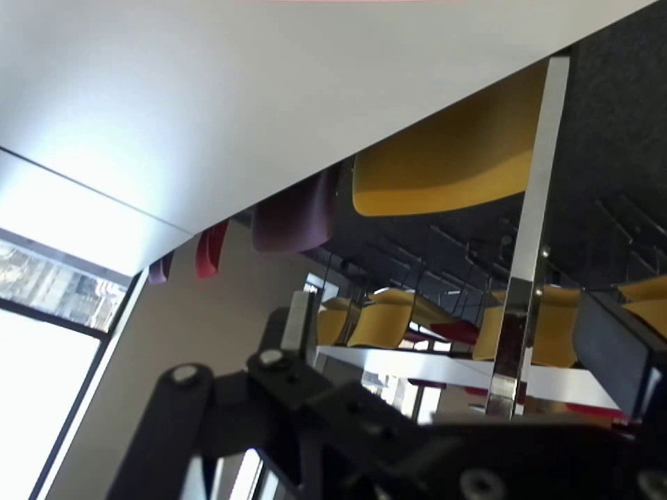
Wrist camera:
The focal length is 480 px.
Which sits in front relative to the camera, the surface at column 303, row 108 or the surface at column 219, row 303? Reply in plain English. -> The surface at column 303, row 108 is closer to the camera.
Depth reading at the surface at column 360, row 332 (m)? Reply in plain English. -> Around 2.70 meters.
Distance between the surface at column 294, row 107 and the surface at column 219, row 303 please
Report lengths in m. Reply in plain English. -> Roughly 2.94 meters.
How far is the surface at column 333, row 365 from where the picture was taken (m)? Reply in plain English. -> Looks like 3.95 meters.
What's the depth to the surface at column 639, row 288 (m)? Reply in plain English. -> I'd say 1.85 meters.
